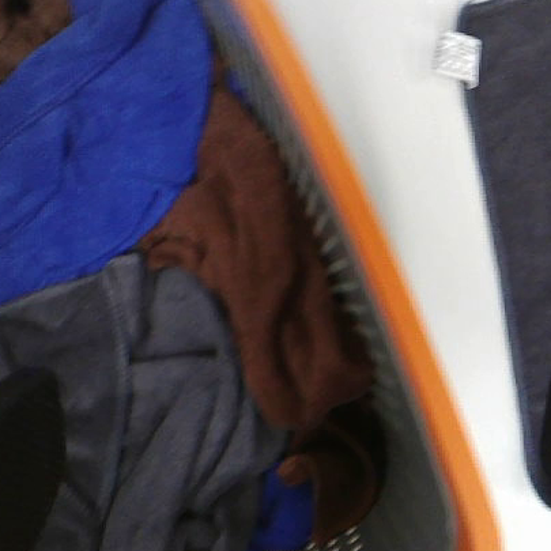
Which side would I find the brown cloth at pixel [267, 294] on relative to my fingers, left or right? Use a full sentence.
Compared with the jaws, the brown cloth at pixel [267, 294] is off to the left.
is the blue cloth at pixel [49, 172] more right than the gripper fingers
no
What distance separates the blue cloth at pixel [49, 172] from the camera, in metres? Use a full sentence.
From the viewpoint of this photo, the blue cloth at pixel [49, 172] is 0.360 m away.
